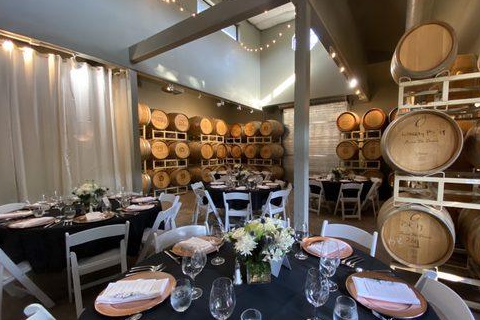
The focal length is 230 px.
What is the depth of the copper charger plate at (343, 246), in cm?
170.8
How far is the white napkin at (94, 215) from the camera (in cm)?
248.9
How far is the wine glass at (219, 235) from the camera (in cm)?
181.4
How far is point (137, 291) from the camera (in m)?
1.168
